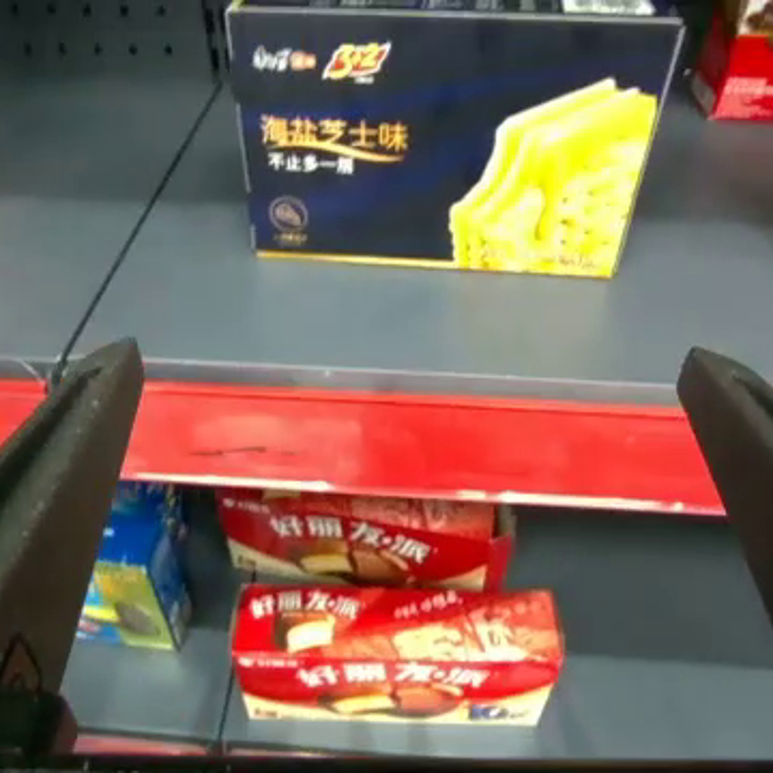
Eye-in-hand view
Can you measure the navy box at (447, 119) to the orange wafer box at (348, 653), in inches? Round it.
15 inches.
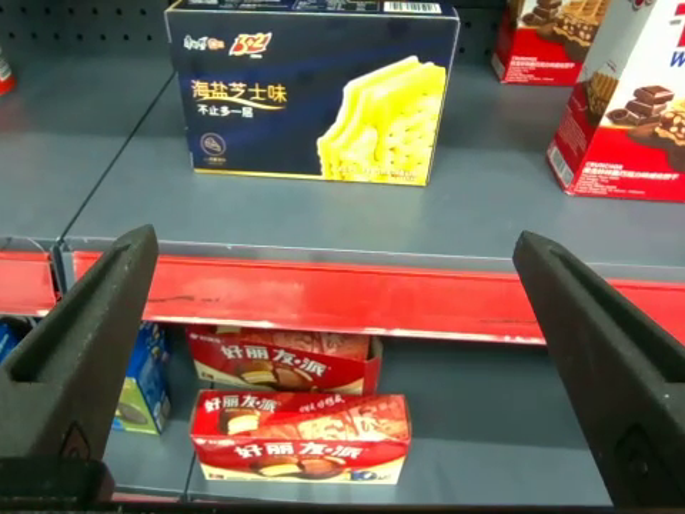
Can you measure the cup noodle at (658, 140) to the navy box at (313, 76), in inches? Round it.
8 inches.
